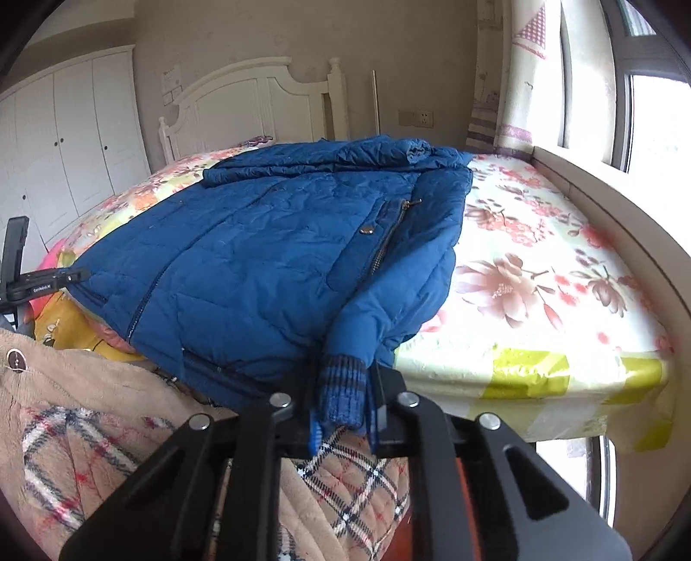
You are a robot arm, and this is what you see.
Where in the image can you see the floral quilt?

x=540, y=268

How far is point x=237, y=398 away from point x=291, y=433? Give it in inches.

4.0 in

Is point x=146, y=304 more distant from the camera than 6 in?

yes

